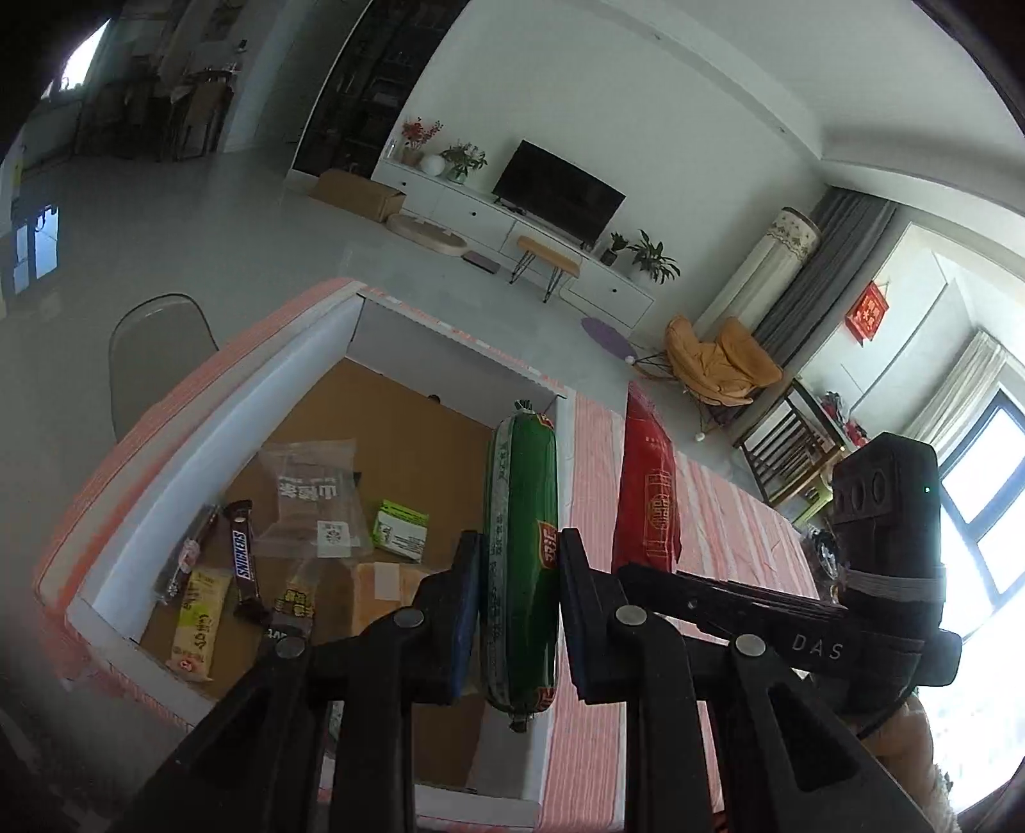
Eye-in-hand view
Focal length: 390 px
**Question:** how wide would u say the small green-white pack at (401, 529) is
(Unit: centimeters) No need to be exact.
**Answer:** 5 cm or so.

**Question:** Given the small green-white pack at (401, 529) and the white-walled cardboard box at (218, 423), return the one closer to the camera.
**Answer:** The white-walled cardboard box sits closer.

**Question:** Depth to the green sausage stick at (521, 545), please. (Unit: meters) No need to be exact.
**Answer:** About 0.10 m from the camera.

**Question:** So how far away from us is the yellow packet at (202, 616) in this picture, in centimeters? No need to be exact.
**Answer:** Estimated at 21 cm.

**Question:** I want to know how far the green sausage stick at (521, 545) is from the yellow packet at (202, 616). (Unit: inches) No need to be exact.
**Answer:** ~11 in

